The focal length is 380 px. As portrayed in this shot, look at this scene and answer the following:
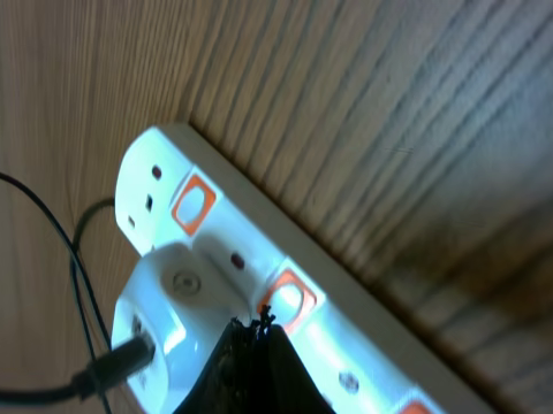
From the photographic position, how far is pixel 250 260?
136mm

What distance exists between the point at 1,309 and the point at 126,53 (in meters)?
0.57

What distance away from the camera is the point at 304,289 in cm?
12.7

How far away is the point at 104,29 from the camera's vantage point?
20.2 cm

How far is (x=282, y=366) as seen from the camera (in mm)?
68

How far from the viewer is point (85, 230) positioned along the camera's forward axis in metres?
0.30

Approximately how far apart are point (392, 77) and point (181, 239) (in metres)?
0.10

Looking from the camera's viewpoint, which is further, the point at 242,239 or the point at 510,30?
the point at 242,239

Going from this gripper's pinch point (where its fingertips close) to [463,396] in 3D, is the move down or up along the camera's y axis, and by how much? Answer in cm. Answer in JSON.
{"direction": "down", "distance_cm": 2.2}

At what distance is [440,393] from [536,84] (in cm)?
8.7

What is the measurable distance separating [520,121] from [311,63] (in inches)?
2.50

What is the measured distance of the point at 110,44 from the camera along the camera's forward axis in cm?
20.2

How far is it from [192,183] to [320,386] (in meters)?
0.09

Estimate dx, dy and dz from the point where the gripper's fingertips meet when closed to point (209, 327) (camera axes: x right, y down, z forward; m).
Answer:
(-0.017, 0.003, 0.022)

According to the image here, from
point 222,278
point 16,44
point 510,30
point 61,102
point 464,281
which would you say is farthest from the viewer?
point 16,44

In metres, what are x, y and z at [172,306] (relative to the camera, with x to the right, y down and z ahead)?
(-0.033, 0.031, 0.117)

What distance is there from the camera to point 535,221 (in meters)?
0.10

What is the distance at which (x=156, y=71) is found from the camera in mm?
181

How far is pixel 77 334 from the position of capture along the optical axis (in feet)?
1.28

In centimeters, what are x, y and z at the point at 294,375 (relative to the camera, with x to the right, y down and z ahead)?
(0.3, 2.9, 6.5)

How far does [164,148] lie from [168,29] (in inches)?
2.23

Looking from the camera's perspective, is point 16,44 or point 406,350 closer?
point 406,350

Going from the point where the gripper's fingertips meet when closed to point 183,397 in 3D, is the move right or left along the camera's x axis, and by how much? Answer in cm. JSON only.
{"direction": "left", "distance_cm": 2.8}

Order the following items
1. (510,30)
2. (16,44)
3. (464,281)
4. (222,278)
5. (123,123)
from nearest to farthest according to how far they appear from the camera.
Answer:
1. (510,30)
2. (464,281)
3. (222,278)
4. (123,123)
5. (16,44)

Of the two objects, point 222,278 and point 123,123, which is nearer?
point 222,278

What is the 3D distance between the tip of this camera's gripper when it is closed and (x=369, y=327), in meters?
0.04

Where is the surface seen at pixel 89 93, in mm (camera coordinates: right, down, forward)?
(-120, -72, 233)
